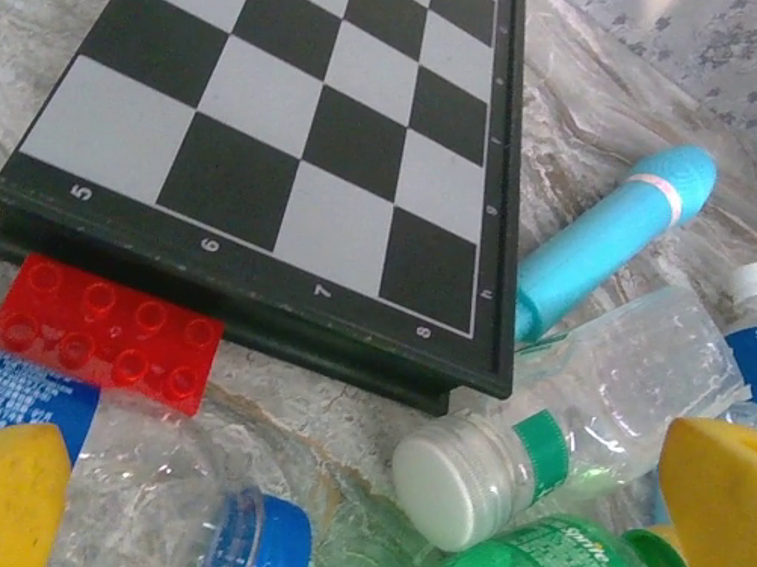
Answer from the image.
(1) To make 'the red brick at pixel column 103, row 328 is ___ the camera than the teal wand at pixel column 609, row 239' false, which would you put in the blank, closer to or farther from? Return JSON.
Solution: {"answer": "farther from"}
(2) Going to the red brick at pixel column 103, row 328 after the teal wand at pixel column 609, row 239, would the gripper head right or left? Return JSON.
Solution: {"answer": "left"}
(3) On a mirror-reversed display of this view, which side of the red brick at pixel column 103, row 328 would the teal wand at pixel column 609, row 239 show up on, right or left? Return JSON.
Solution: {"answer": "left"}
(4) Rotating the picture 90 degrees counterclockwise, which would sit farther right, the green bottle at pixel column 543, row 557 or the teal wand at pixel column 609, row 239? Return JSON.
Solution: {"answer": "the green bottle"}
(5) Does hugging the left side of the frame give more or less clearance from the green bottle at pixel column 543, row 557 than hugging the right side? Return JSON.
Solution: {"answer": "more"}
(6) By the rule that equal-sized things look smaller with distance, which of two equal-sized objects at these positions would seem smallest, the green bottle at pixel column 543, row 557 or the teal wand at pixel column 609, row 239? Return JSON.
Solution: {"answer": "the teal wand"}
